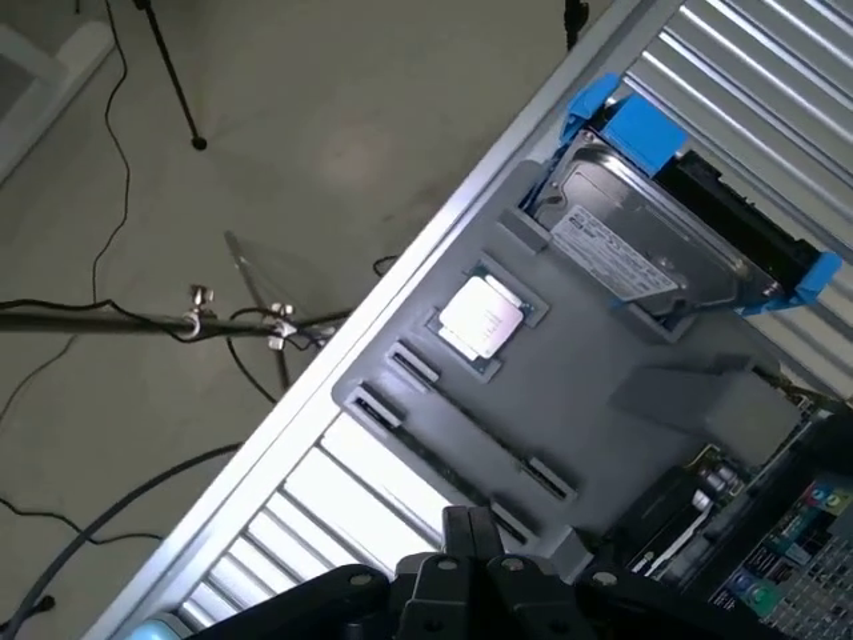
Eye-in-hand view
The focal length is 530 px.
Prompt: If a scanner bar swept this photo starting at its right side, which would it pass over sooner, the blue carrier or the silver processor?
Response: the blue carrier

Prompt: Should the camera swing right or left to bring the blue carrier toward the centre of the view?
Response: right

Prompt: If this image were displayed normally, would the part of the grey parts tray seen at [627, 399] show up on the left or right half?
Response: right

